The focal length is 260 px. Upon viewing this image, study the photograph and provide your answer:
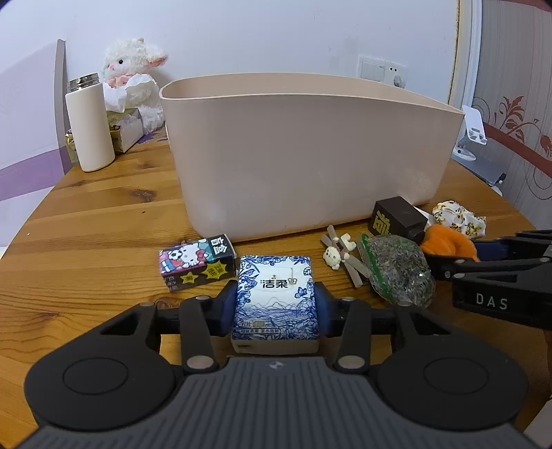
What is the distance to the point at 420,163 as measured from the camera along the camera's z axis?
203 millimetres

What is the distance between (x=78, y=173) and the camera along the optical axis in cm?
32.4

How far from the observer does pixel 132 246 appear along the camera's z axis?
199 mm

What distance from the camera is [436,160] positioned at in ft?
0.695

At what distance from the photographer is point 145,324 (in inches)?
2.98

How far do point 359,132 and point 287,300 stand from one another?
0.118 m

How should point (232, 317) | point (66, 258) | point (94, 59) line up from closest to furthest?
point (232, 317) → point (66, 258) → point (94, 59)

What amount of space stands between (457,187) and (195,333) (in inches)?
15.66

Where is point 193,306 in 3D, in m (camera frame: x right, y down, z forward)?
(-0.032, 0.032, 0.093)

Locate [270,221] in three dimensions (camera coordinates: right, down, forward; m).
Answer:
(-0.005, -0.003, 0.193)

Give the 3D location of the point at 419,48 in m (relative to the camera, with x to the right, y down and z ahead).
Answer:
(0.432, -0.539, 0.554)

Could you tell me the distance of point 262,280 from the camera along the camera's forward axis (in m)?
0.143

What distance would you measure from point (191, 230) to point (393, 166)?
0.182 m

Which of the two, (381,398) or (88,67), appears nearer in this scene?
(381,398)

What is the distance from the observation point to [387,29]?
515 millimetres

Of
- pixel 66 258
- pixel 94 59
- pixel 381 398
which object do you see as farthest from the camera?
pixel 94 59

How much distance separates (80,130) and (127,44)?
0.806 ft

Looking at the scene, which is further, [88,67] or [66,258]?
[88,67]

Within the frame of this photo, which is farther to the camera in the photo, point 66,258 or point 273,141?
point 66,258

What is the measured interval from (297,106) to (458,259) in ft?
0.474

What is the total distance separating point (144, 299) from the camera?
6.19 inches

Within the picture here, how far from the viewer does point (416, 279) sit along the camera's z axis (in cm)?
15.2

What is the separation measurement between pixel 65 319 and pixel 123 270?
0.065 meters
